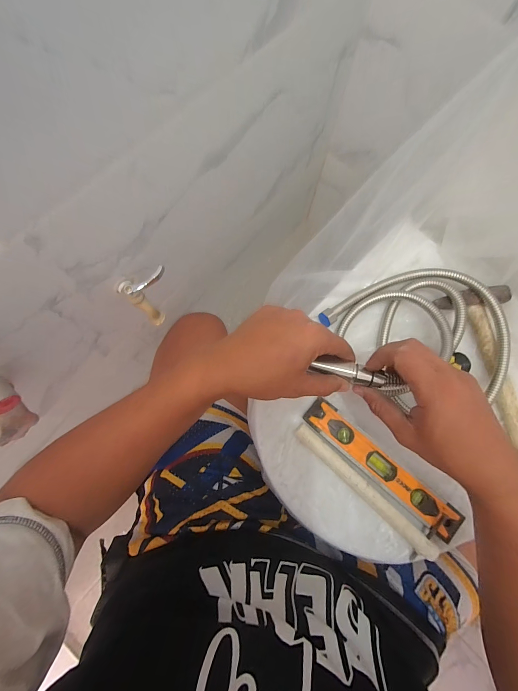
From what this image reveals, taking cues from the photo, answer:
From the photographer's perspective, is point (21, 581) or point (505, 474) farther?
point (505, 474)

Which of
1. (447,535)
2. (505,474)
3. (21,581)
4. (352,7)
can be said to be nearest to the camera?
(21,581)

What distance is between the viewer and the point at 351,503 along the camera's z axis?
372mm

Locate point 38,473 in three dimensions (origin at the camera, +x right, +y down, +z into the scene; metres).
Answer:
(-0.199, 0.116, 0.263)

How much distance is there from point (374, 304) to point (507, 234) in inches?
7.01

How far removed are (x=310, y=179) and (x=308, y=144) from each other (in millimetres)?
130

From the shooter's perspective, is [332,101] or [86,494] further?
[332,101]

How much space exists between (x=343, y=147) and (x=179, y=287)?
47.5 cm

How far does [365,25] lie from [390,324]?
1.521ft

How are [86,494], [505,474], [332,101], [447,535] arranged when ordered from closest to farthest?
[505,474], [86,494], [447,535], [332,101]

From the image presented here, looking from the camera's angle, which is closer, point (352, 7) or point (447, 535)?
point (447, 535)

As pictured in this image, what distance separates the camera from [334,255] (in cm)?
45.3

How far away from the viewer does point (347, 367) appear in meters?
0.303

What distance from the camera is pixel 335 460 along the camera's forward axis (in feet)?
1.198

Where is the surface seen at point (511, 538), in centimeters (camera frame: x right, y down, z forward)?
(20.2, 15.5, 23.4)

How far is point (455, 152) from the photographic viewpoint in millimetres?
332

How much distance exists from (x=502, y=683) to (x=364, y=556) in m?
0.139

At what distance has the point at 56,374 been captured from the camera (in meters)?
0.484

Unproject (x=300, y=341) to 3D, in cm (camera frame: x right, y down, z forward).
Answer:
(3.6, -0.3, 25.0)

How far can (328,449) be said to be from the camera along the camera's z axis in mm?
369

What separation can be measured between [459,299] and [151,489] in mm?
507

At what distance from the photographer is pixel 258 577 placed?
1.008 feet

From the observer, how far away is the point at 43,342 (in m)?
0.409
